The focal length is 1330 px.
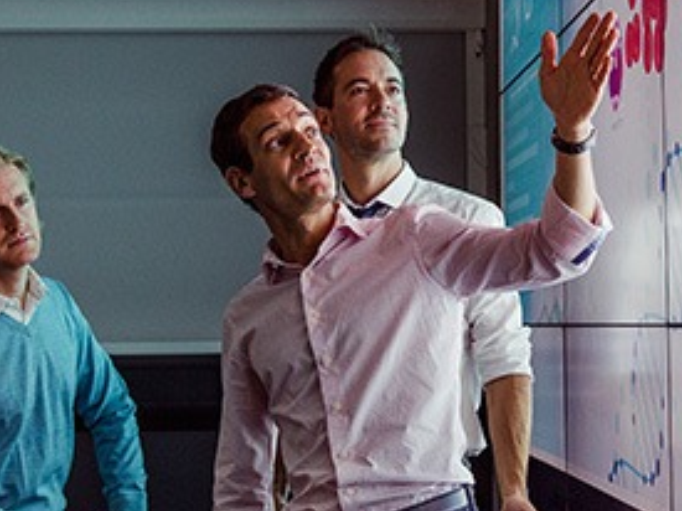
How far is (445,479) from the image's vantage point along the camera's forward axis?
1.96 meters

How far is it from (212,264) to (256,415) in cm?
220

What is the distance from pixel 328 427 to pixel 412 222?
0.34m

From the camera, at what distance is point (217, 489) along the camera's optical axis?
2.29m

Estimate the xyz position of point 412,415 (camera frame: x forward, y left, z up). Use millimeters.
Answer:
(1980, -108, -240)

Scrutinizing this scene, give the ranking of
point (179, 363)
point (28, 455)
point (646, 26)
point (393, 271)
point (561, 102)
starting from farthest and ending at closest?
point (179, 363)
point (28, 455)
point (646, 26)
point (393, 271)
point (561, 102)

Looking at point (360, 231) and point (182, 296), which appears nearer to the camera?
point (360, 231)

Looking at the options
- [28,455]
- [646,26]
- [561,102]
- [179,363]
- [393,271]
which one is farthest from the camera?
[179,363]

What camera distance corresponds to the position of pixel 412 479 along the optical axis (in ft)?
6.38

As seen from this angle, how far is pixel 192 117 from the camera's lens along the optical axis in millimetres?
4398

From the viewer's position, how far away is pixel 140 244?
4.37 metres

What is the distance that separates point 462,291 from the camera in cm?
201

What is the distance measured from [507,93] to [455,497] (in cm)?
215

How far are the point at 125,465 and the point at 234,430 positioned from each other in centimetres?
111

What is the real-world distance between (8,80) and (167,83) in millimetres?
510

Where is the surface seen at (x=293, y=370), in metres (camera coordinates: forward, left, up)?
(2.07, 0.07, -0.18)

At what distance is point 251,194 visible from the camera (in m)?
2.23

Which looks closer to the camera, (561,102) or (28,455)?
(561,102)

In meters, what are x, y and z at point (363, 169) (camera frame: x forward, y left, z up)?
(2.78, -0.05, 0.18)

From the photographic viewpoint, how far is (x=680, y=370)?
2.25 meters

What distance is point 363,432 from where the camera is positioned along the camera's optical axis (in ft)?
6.50

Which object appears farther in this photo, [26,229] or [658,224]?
[26,229]

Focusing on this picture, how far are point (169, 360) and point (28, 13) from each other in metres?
1.20
